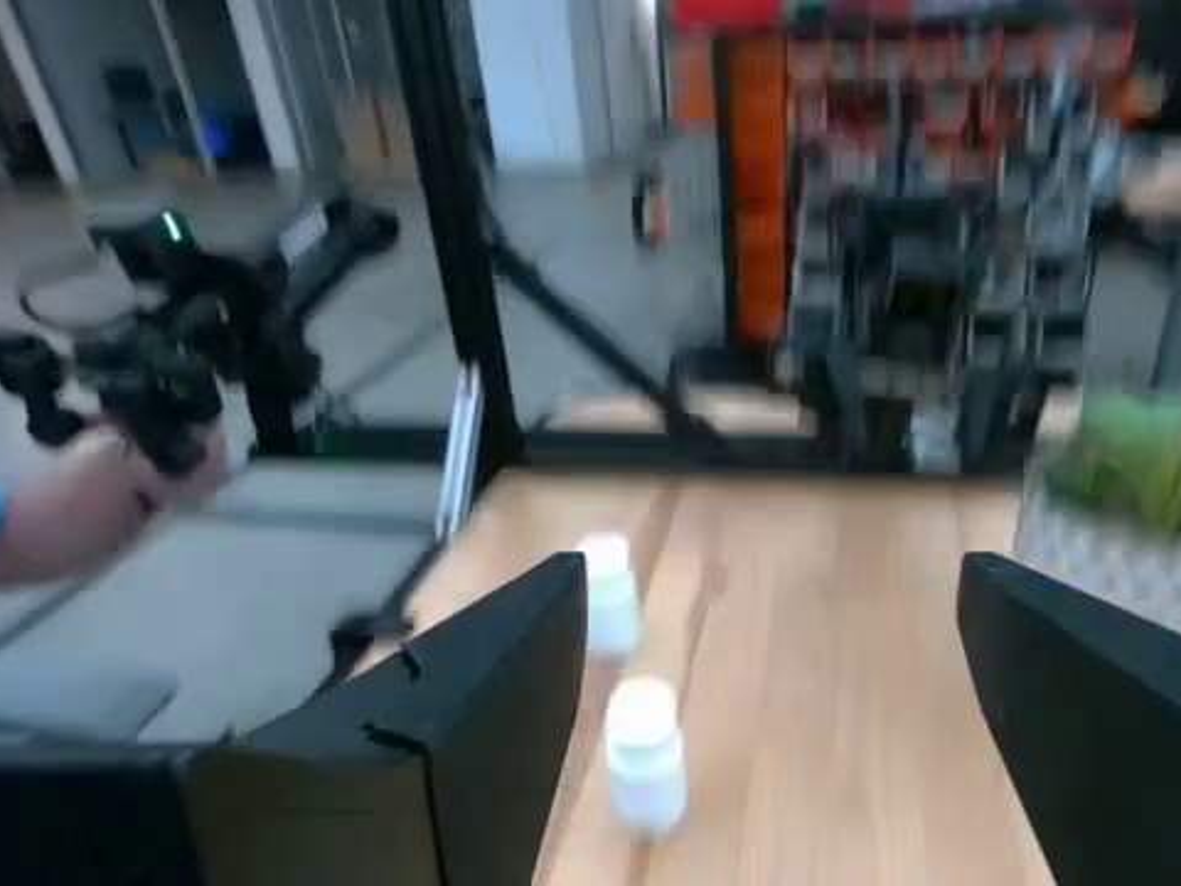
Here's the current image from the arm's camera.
In Hebrew reading order, which of the plant or the white bottle @ (643,737) would be read last?

The white bottle

Which half of the photo could be discarded by mistake without losing the plant, right or left?

Left

If the items were numbered upward starting from the bottom of the picture, which of the plant or the white bottle @ (643,737) gets the larger number?

The plant

If a printer prints this photo starting from its top edge, which of the white bottle @ (643,737) or the plant gets printed first?

The plant

